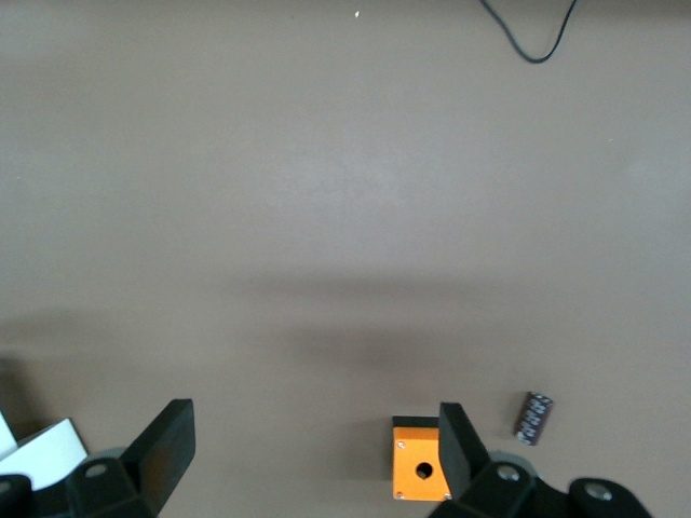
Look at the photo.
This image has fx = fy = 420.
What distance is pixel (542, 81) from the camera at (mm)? approximately 513 mm
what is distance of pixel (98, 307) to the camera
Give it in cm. approximately 56.1 cm
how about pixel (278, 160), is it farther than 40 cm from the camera yep
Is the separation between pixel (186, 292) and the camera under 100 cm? yep
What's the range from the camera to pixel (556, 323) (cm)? approximately 54.1 cm
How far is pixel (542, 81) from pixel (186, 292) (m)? approximately 0.530 m
